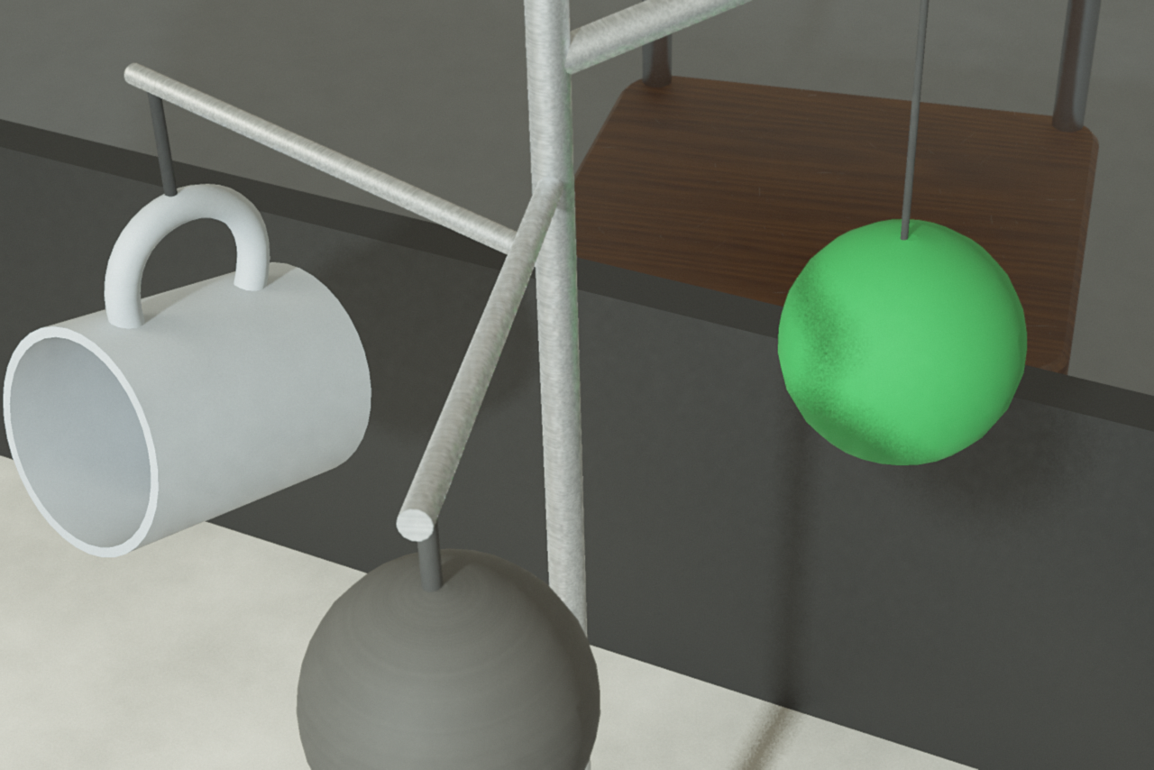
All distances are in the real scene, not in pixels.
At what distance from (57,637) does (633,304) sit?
1.005ft

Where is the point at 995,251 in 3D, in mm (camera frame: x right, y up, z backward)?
(340, 109, -1587)

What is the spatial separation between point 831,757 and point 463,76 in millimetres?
2205

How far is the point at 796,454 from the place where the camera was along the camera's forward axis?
0.718 meters

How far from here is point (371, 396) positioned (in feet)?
2.636

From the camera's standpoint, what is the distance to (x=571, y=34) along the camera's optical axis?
43.9cm

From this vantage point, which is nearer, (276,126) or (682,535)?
(276,126)

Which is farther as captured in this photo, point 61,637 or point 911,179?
point 61,637

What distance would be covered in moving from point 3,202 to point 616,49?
0.475 meters

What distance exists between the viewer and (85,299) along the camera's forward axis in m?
0.852

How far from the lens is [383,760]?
332mm

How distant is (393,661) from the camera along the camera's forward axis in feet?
1.093

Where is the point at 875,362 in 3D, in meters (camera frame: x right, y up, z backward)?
(0.077, 0.006, -0.501)

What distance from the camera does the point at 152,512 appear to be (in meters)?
0.554

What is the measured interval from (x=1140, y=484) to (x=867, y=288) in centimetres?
20.1

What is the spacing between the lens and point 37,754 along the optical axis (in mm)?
783

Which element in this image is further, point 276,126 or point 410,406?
point 410,406
